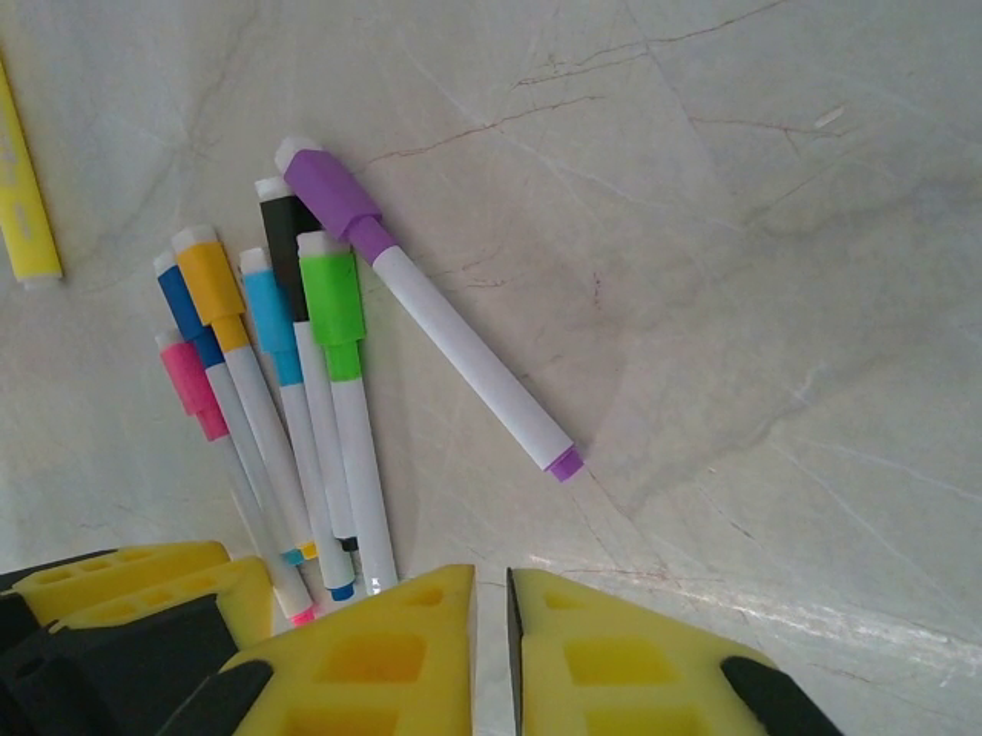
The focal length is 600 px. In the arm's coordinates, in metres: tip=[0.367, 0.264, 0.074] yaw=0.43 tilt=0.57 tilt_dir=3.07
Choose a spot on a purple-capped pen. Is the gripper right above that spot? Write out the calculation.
Purple-capped pen: at (315, 175)
Where the gripper would land: (616, 472)
Error right in the picture ≈ -0.076 m
Error up in the picture ≈ 0.072 m
Picture right, in the arm's axes = (cos(yaw), sin(yaw)) = (cos(0.43), sin(0.43)) = (0.909, 0.417)
Picture up, in the arm's axes = (-sin(yaw), cos(yaw)) = (-0.417, 0.909)
Move = error right × picture right + error up × picture up = -0.076 × (0.909, 0.417) + 0.072 × (-0.417, 0.909) = (-0.099, 0.034) m
New position = tip + move = (0.367, 0.264) + (-0.099, 0.034) = (0.268, 0.298) m
Distance to move = √((-0.099)² + 0.034²) = 0.105 m
Lined up (within 0.02 m)? 0.105 ≥ 0.02, so no
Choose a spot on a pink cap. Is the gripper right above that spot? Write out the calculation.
Pink cap: at (181, 364)
Where the gripper would land: (616, 472)
Error right in the picture ≈ -0.150 m
Error up in the picture ≈ 0.017 m
Picture right, in the arm's axes = (cos(yaw), sin(yaw)) = (cos(0.43), sin(0.43)) = (0.909, 0.417)
Picture up, in the arm's axes = (-sin(yaw), cos(yaw)) = (-0.417, 0.909)
Move = error right × picture right + error up × picture up = -0.150 × (0.909, 0.417) + 0.017 × (-0.417, 0.909) = (-0.143, -0.047) m
New position = tip + move = (0.367, 0.264) + (-0.143, -0.047) = (0.224, 0.217) m
Distance to move = √((-0.143)² + (-0.047)²) = 0.151 m
Lined up (within 0.02 m)? 0.151 ≥ 0.02, so no
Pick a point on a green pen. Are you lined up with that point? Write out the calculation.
Green pen: at (329, 272)
Where the gripper would land: (616, 472)
Error right in the picture ≈ -0.076 m
Error up in the picture ≈ 0.047 m
Picture right, in the arm's axes = (cos(yaw), sin(yaw)) = (cos(0.43), sin(0.43)) = (0.909, 0.417)
Picture up, in the arm's axes = (-sin(yaw), cos(yaw)) = (-0.417, 0.909)
Move = error right × picture right + error up × picture up = -0.076 × (0.909, 0.417) + 0.047 × (-0.417, 0.909) = (-0.089, 0.011) m
New position = tip + move = (0.367, 0.264) + (-0.089, 0.011) = (0.278, 0.275) m
Distance to move = √((-0.089)² + 0.011²) = 0.090 m
Lined up (within 0.02 m)? 0.090 ≥ 0.02, so no
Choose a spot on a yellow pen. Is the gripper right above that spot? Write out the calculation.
Yellow pen: at (25, 226)
Where the gripper would land: (616, 472)
Error right in the picture ≈ -0.239 m
Error up in the picture ≈ 0.066 m
Picture right, in the arm's axes = (cos(yaw), sin(yaw)) = (cos(0.43), sin(0.43)) = (0.909, 0.417)
Picture up, in the arm's axes = (-sin(yaw), cos(yaw)) = (-0.417, 0.909)
Move = error right × picture right + error up × picture up = -0.239 × (0.909, 0.417) + 0.066 × (-0.417, 0.909) = (-0.245, -0.040) m
New position = tip + move = (0.367, 0.264) + (-0.245, -0.040) = (0.122, 0.224) m
Distance to move = √((-0.245)² + (-0.040)²) = 0.248 m
Lined up (within 0.02 m)? 0.248 ≥ 0.02, so no
